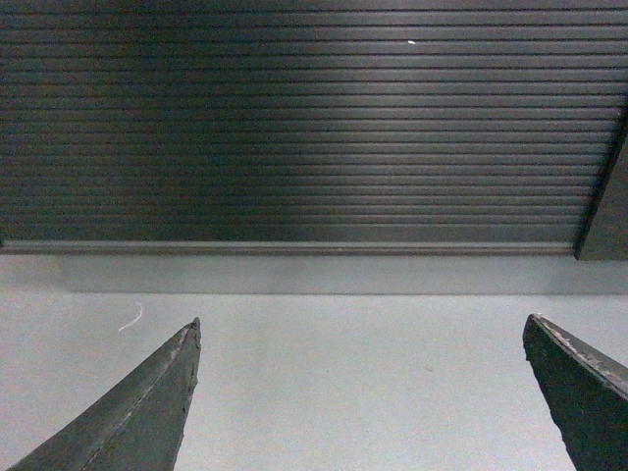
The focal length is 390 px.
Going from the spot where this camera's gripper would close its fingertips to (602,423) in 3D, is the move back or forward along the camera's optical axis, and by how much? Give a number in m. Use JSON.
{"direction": "back", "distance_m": 0.027}

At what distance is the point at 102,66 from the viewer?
2.350 feet

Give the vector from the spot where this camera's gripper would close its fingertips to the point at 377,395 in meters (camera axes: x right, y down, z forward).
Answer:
(0.100, 0.278, 0.673)

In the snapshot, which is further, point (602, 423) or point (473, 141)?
point (473, 141)

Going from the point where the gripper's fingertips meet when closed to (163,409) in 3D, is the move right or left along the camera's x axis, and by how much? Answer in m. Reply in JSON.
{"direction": "left", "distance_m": 0.042}

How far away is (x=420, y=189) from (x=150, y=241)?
0.618 metres

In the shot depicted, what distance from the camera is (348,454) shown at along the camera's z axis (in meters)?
0.672

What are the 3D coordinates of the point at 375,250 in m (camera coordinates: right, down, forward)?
(0.122, 0.017, 0.901)

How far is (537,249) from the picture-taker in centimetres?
87.9

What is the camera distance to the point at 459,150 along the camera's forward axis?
0.779 meters

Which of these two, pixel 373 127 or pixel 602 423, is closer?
pixel 602 423

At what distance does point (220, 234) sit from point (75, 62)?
41.9cm

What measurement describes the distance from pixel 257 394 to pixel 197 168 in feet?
1.556

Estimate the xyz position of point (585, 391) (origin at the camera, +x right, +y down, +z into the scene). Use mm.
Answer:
(52, 29, 78)

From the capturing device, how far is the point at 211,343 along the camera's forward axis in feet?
2.927

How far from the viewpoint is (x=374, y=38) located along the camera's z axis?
0.685 m

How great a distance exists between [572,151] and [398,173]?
0.338 meters

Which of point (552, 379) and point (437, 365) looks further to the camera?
point (437, 365)

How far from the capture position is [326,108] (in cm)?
74.7

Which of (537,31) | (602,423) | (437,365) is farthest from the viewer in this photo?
(437,365)

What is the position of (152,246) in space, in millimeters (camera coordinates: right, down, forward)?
(-400, 9, 933)

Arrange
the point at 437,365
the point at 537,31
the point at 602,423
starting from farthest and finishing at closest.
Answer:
the point at 437,365
the point at 537,31
the point at 602,423

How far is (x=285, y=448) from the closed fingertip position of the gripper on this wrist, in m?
0.675

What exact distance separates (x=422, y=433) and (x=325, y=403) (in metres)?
0.184

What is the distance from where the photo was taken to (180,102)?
74.5 cm

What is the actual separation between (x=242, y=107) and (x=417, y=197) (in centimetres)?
39.6

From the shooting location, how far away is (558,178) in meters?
0.797
